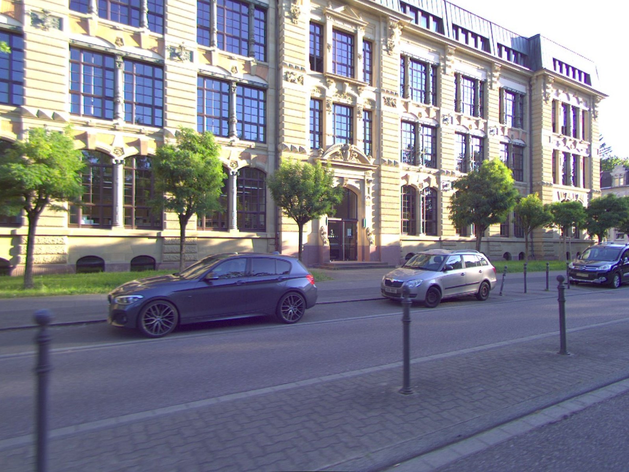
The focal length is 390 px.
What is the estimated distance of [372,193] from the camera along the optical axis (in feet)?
84.3

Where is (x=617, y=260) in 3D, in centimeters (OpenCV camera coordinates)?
(1276, 98, 1621)

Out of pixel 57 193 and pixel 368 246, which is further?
pixel 368 246

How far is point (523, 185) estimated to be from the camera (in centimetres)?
3518

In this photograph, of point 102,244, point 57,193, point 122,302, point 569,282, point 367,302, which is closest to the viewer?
point 122,302

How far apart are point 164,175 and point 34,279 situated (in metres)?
5.33

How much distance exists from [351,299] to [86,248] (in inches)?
520

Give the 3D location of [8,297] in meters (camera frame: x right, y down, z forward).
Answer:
(-8.02, 1.55, 10.19)

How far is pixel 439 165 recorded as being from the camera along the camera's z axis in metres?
29.5

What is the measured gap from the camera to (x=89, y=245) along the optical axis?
17678mm

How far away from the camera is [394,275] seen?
10.8 meters

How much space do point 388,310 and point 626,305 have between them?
610 centimetres

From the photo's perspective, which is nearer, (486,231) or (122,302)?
(122,302)

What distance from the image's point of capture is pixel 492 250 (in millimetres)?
32252

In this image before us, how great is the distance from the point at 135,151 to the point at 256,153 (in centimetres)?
624

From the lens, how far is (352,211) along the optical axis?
94.7ft

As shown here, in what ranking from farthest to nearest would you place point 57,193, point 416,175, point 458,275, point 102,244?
point 416,175, point 102,244, point 57,193, point 458,275

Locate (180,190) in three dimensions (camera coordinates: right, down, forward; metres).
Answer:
(-4.75, -1.54, 13.81)

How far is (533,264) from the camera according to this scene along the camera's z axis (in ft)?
79.6

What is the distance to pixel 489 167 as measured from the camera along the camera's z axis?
837 inches

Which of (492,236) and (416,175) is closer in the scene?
(416,175)

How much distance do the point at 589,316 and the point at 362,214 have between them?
57.3 ft

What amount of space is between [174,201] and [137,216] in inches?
315
